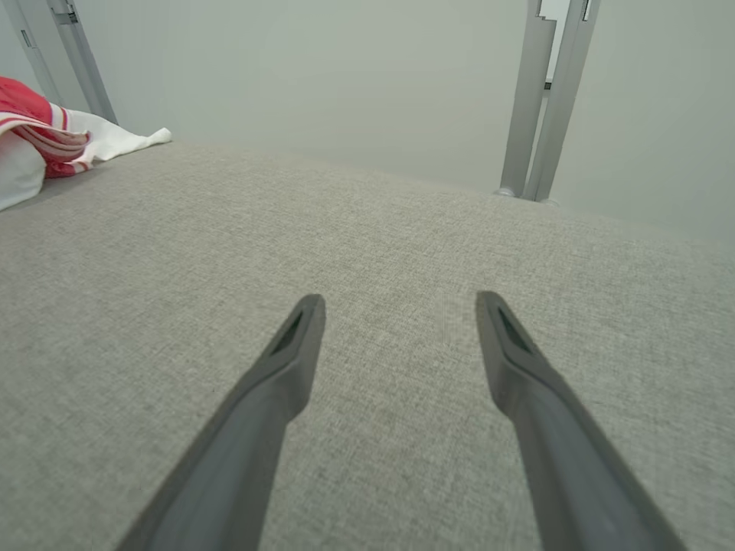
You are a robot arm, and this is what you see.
### Find which of point (658, 332) and the grey metal frame post located at (539, 99) lies farther from the camera.
grey metal frame post located at (539, 99)

